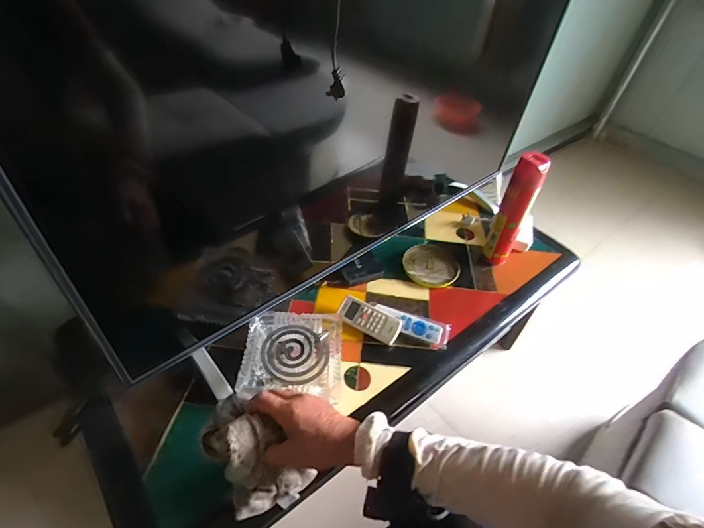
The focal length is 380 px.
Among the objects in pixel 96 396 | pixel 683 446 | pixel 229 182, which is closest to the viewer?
pixel 96 396

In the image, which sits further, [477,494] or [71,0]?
[71,0]

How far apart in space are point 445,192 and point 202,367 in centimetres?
86.2

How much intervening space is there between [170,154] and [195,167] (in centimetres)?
9.6

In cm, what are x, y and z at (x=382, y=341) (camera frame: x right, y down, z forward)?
(6.2, 15.8, 78.8)

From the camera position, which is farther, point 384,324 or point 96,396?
point 384,324

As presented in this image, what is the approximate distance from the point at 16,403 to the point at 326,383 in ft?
2.842

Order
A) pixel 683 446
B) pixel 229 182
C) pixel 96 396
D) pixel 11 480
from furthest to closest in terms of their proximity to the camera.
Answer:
pixel 229 182 > pixel 11 480 > pixel 683 446 > pixel 96 396

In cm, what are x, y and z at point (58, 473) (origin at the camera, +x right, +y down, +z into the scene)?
(-75.7, 54.1, 99.3)

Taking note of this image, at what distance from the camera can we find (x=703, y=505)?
2.237 feet

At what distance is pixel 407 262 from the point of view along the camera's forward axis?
0.962m

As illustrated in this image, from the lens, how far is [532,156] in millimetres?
806

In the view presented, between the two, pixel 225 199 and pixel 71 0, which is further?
pixel 225 199

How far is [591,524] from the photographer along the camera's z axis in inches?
12.83

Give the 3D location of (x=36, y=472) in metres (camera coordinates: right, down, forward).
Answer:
(-0.791, 0.522, 0.964)

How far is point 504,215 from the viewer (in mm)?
918

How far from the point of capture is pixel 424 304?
34.72 inches

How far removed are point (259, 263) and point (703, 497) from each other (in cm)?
98.1

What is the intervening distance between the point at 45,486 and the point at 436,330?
1051 millimetres

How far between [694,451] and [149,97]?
1657mm

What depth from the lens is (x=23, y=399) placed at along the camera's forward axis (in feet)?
3.264

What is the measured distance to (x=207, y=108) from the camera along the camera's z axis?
4.341 ft

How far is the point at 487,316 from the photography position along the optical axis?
959 mm
